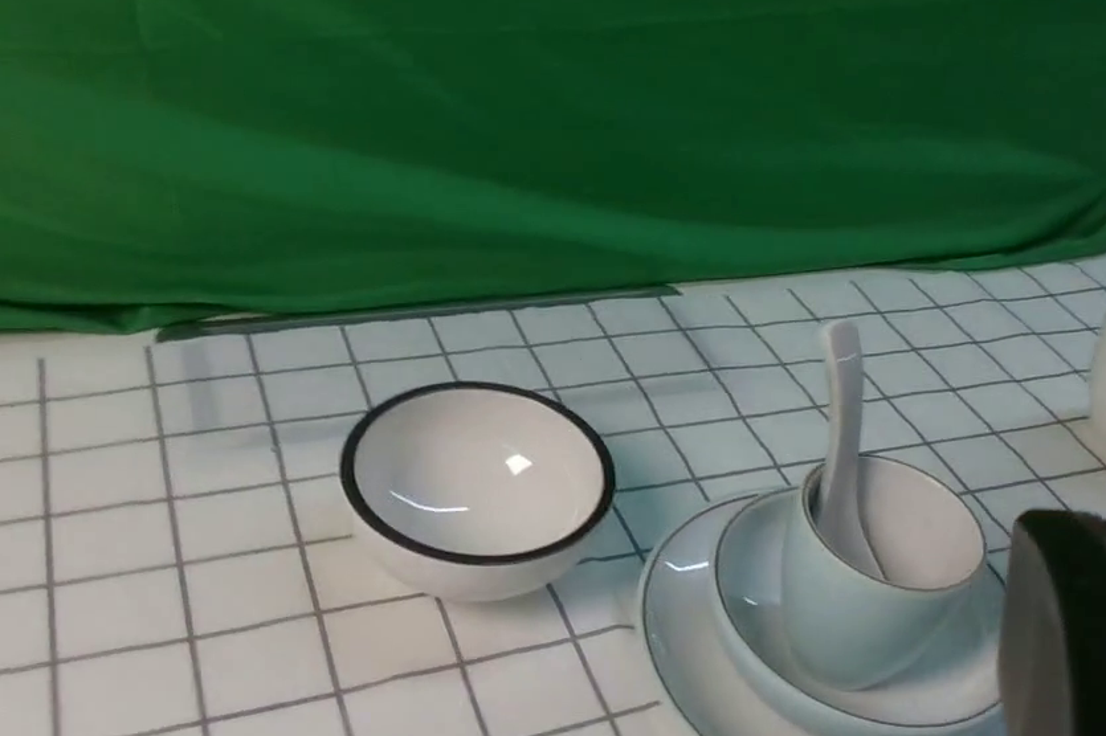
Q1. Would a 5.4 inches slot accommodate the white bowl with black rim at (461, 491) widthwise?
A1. yes

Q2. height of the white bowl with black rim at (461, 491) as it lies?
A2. As it sits, the white bowl with black rim at (461, 491) is 2.1 inches tall.

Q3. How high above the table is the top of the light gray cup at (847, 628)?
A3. The top of the light gray cup at (847, 628) is 3.5 inches above the table.

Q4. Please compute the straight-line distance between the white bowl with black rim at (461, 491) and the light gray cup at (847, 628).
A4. distance from the white bowl with black rim at (461, 491) to the light gray cup at (847, 628) is roughly 6.9 inches

